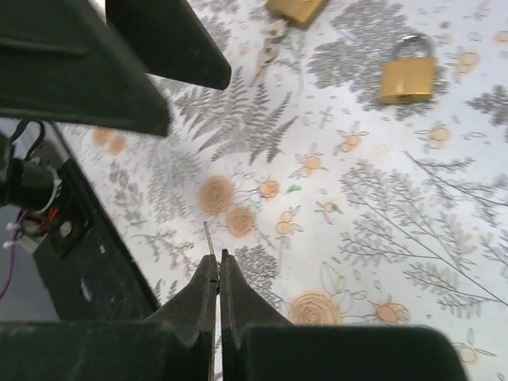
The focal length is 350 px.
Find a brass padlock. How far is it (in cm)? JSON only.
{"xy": [407, 78], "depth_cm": 26.0}
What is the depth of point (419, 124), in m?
0.26
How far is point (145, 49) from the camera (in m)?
0.20
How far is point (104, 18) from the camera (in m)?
0.11
